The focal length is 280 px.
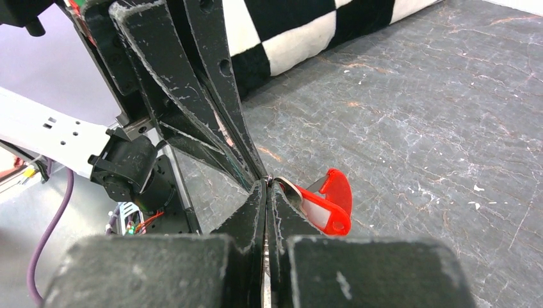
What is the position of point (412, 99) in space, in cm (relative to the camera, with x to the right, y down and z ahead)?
(23.9, -9.4, 46.5)

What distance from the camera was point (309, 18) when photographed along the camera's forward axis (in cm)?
48.6

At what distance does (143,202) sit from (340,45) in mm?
507

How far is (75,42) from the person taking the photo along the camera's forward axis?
1.812ft

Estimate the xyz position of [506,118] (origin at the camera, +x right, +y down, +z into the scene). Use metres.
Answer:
(0.340, -0.052, 0.394)

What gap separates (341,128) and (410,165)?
0.408 feet

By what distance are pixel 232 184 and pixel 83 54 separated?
429 mm

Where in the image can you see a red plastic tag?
[332,204]

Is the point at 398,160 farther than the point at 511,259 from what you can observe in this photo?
Yes

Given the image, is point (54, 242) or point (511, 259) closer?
point (511, 259)

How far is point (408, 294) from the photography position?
0.095 feet

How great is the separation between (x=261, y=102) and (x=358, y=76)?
198 millimetres

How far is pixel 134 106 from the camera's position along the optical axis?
0.18 metres

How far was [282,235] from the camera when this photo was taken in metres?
0.08

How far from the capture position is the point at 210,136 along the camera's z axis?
154 mm

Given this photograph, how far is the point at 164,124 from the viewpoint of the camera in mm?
176

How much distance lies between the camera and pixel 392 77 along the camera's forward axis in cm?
50.6
